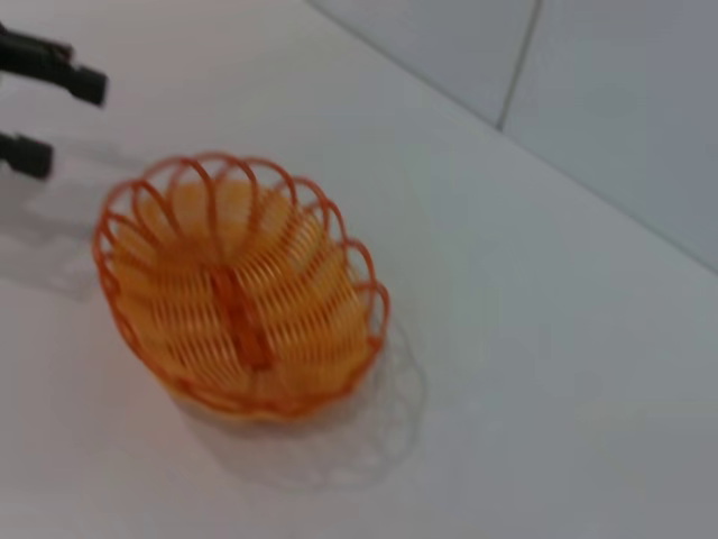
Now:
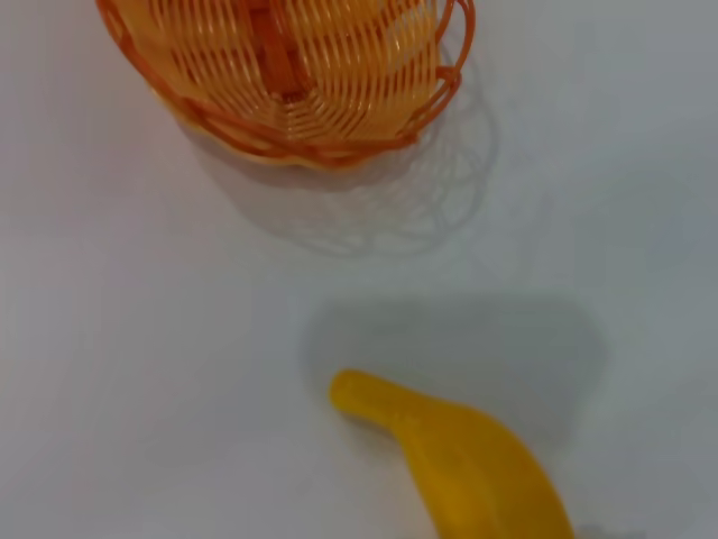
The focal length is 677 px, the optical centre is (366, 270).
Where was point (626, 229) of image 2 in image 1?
[540, 449]
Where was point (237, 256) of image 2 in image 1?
[216, 499]
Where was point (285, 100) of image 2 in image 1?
[255, 371]
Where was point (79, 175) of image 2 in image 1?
[90, 445]
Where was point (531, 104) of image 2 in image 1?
[450, 357]
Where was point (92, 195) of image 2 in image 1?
[99, 460]
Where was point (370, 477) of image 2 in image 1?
out of view
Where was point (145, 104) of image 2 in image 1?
[145, 385]
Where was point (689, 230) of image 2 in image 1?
[593, 446]
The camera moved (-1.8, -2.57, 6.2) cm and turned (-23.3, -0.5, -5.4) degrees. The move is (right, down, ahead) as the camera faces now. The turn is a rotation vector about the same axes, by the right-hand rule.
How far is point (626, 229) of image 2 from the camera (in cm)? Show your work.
In image 1: (540, 449)
Lens distortion: small
With the camera's turn undone = (540, 449) rotated by (23.3, 0.5, 5.4) degrees = (537, 185)
Shift in x = 537 - 626 = -89 px
Pixels from centre = 537 - 366 = 171 px
Depth = (focal length · move right - pixels from centre · move ahead) / shift = (677 · (-1.8) - 171 · 6.2) / (-89) = (-1218.6 - 1060.2) / (-89) = -2278.8 / (-89) = 25.6 cm
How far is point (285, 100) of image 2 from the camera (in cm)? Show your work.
In image 1: (255, 371)
Lens distortion: small
With the camera's turn undone = (255, 371) rotated by (23.3, 0.5, 5.4) degrees = (262, 80)
Shift in x = 262 - 285 = -23 px
Pixels from centre = 262 - 366 = -104 px
Depth = (focal length · move right - pixels from centre · move ahead) / shift = (677 · (-1.8) - (-104) · 6.2) / (-23) = (-1218.6 - (-644.8)) / (-23) = -573.8 / (-23) = 24.9 cm
